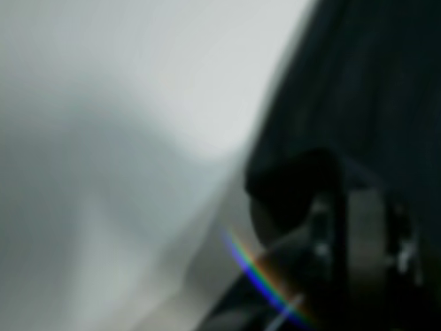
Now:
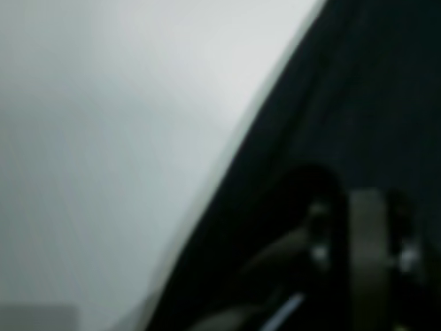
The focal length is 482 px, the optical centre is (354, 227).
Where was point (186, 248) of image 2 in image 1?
[283, 89]
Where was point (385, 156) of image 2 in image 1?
[417, 25]
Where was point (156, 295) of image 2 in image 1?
[265, 120]
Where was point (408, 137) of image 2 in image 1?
[432, 13]
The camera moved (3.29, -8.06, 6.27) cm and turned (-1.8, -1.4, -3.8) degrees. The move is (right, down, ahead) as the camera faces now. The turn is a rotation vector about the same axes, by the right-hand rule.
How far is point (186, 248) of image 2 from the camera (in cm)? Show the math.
In image 1: (283, 89)
Lens distortion: small
Corrected for the turn = (283, 89) rotated by (1.8, 1.4, 3.8) degrees = (304, 69)
Parallax in y = 69 - 248 = -179 px
Pixels from centre = 69 - 227 = -158 px
Depth = (focal length × move down - pixels from centre × move ahead) / parallax = (482 × (-8.06) - (-158) × 6.27) / (-179) = (-3884.92 - (-990.66)) / (-179) = -2894.26 / (-179) = 16.2 cm
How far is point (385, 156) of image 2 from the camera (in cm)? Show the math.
In image 1: (417, 25)
Lens distortion: small
Corrected for the turn = (417, 25) rotated by (1.8, 1.4, 3.8) degrees = (444, 11)
Parallax in y = 11 - 156 = -145 px
Pixels from centre = 11 - 227 = -216 px
Depth = (focal length × move down - pixels from centre × move ahead) / parallax = (482 × (-8.06) - (-216) × 6.27) / (-145) = (-3884.92 - (-1354.32)) / (-145) = -2530.6 / (-145) = 17.5 cm
